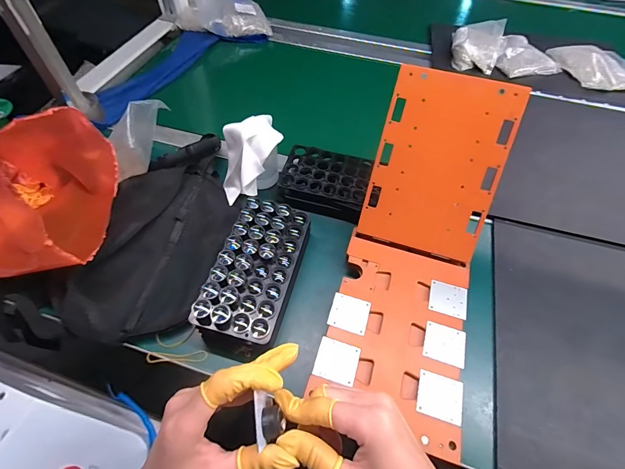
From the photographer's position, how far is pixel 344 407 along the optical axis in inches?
9.55

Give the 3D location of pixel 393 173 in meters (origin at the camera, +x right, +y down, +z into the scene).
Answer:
(0.111, -0.084, 0.454)

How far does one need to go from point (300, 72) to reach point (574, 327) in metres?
0.869

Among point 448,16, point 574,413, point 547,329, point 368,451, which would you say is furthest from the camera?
point 448,16

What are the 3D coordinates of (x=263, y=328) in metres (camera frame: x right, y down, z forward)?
(-0.058, 0.110, 0.399)

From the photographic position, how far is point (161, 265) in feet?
1.594

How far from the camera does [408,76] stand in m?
0.421

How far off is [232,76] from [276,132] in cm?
57.1

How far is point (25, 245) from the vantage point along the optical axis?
1.288 feet

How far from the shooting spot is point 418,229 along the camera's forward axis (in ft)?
1.520

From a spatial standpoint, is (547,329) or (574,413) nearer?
(574,413)

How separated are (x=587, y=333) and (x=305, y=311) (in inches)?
14.87

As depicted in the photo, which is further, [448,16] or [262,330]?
[448,16]

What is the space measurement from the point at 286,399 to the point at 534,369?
0.336m

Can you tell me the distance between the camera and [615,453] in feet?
1.229

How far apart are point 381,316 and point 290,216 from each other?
0.184 meters

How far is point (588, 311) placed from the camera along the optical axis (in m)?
0.466

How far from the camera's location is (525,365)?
0.425 m

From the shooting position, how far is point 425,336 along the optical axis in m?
0.416

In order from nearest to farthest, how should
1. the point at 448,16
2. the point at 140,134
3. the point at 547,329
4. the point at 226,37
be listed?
the point at 547,329
the point at 140,134
the point at 226,37
the point at 448,16

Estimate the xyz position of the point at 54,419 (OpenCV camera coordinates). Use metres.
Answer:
(-0.312, 0.223, 0.413)

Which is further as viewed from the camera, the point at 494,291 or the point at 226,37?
the point at 226,37

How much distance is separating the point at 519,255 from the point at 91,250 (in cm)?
60.4
